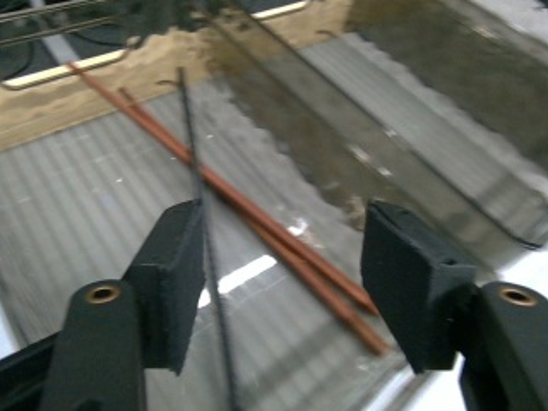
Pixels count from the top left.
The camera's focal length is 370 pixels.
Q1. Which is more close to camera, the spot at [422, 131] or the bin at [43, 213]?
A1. The bin at [43, 213], it seems.

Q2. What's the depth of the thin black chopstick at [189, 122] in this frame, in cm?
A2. Around 27.3 cm.

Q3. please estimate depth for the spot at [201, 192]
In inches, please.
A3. Maybe 9.4 in.

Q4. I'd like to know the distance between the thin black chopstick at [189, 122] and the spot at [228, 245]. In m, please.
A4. Close to 0.106 m.

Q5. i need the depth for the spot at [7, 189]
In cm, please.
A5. 21.6 cm from the camera.

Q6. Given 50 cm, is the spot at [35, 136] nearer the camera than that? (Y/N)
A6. Y.

